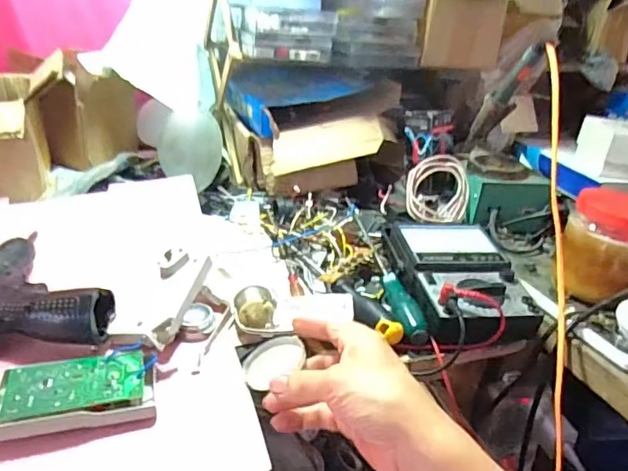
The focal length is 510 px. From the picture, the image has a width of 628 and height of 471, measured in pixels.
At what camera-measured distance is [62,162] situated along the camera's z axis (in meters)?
0.770

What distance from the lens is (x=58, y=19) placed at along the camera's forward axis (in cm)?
80.7

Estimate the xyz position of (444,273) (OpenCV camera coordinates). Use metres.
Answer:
(0.136, 0.039, 0.528)

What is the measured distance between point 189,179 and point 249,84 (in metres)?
0.233

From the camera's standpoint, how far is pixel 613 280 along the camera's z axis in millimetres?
528

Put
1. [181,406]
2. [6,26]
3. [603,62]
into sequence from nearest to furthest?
[181,406] < [6,26] < [603,62]

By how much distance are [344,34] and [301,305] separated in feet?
1.196

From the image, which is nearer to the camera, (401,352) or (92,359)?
(92,359)

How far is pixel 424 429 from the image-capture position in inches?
12.44

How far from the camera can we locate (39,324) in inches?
17.20

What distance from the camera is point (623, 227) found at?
518 millimetres

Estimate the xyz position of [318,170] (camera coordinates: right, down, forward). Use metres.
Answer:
(0.006, -0.093, 0.732)

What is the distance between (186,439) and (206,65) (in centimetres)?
67.4

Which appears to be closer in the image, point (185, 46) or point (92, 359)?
point (92, 359)

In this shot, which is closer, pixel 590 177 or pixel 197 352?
pixel 197 352

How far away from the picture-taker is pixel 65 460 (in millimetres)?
361

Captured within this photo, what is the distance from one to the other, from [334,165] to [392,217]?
0.376 feet

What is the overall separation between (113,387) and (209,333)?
0.337 feet

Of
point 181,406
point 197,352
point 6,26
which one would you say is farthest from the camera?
point 6,26

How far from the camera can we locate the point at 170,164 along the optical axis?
0.725 m

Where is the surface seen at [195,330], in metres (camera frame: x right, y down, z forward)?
(-0.110, 0.089, 0.476)

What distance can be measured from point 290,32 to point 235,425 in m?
0.494

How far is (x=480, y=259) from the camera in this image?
21.47 inches
